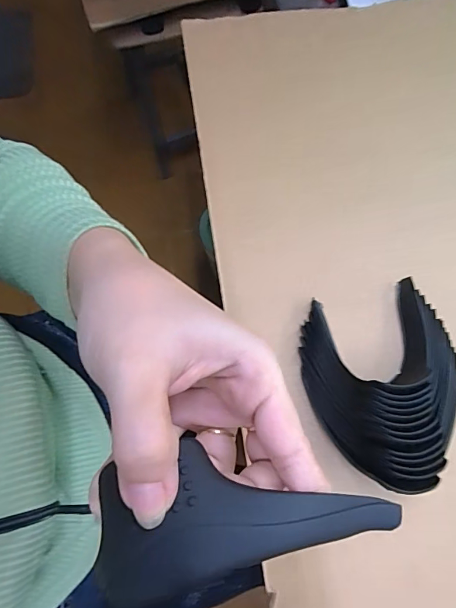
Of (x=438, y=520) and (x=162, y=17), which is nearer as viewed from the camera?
(x=438, y=520)

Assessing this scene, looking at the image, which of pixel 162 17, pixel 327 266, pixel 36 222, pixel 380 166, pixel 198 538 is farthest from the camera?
pixel 162 17

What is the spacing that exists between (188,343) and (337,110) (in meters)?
0.309

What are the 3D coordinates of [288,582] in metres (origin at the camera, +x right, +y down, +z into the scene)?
(0.042, 0.179, 0.260)

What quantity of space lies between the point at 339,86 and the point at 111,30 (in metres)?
0.585

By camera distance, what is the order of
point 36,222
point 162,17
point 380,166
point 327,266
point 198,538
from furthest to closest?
point 162,17 → point 380,166 → point 327,266 → point 36,222 → point 198,538

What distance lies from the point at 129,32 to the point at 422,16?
23.07 inches

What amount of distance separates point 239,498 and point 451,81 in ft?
1.313

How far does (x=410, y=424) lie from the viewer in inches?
9.04

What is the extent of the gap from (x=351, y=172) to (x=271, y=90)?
104mm

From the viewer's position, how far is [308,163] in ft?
1.234

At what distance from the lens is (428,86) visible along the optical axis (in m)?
0.372

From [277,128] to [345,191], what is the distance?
86mm

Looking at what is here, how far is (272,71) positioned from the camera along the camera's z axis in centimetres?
38.4

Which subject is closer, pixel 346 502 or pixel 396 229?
pixel 346 502

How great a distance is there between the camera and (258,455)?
0.178 meters

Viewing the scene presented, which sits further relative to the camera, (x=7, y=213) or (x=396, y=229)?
(x=396, y=229)

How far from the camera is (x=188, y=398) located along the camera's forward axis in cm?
19.0

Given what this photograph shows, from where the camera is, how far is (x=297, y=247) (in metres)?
0.339

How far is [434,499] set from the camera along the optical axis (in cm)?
26.0

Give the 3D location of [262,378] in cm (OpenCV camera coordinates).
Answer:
(1.6, 3.0, 16.6)

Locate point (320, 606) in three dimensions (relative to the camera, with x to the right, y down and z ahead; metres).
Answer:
(0.061, 0.193, 0.255)

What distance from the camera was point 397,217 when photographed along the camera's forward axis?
0.334 meters
